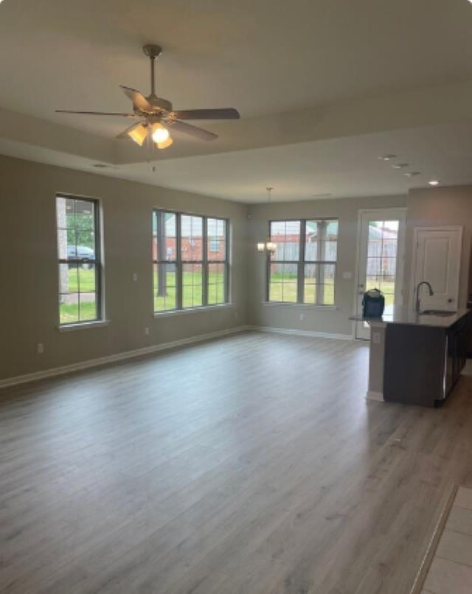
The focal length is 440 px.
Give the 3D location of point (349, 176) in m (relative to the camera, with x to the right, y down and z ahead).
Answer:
(1.52, -1.61, 5.93)

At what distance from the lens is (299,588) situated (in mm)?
2018

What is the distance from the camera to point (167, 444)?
3547 millimetres

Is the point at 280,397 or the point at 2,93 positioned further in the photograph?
the point at 280,397

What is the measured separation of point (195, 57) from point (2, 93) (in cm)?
189

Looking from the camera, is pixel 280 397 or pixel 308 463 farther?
pixel 280 397

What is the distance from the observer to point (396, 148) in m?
4.39

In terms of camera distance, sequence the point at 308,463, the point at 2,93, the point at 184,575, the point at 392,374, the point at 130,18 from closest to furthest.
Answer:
the point at 184,575 < the point at 130,18 < the point at 308,463 < the point at 2,93 < the point at 392,374

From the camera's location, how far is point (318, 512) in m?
2.62

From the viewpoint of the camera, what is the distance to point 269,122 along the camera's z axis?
436 cm

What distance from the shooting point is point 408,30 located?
2.72 m

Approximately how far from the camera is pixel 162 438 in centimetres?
367

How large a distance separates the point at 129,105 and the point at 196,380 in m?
3.13

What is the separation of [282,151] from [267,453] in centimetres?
293

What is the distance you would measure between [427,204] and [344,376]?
3117 mm

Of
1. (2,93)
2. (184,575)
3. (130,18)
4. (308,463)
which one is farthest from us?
(2,93)

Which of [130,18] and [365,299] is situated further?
[365,299]

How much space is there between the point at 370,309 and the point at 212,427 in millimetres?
2216

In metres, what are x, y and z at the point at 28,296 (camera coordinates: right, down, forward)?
(-2.49, 0.00, 5.33)

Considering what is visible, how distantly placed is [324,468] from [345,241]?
5716 mm

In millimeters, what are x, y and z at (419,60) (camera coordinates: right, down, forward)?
(1293, -1673, 3133)

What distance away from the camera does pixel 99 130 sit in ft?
16.3

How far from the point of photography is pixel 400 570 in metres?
2.13
